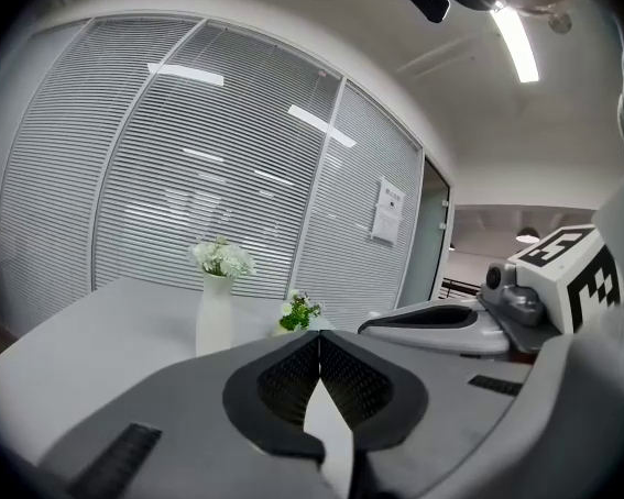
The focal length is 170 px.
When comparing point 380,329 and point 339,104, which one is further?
point 339,104

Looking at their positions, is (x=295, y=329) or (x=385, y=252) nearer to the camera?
(x=295, y=329)

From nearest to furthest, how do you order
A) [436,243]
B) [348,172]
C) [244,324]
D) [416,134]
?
[244,324]
[348,172]
[416,134]
[436,243]

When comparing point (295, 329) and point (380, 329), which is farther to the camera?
point (295, 329)

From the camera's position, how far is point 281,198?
0.88 meters

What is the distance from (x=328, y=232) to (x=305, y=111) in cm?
79.8

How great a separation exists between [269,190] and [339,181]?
18.72 inches

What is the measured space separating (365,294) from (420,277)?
4.447 ft

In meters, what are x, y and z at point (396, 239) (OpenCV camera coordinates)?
(0.750, -0.091, 1.364)

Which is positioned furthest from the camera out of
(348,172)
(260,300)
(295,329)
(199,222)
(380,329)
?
(348,172)

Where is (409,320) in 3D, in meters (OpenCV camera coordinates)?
(0.082, 0.061, 0.122)

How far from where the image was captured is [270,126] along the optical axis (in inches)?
31.03

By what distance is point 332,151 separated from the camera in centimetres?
98.7

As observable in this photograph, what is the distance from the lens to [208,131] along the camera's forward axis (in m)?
0.65

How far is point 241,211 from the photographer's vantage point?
802 millimetres

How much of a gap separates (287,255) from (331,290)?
0.41m

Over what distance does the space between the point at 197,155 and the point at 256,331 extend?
0.84 m

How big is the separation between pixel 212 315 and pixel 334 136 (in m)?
1.18

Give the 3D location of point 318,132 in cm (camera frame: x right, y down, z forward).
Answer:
(3.7, -74.5, 91.8)

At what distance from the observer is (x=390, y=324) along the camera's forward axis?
4.47 inches

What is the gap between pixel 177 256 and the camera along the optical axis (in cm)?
68.6

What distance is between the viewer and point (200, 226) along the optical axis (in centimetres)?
72.2

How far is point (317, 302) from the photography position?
3.540 ft
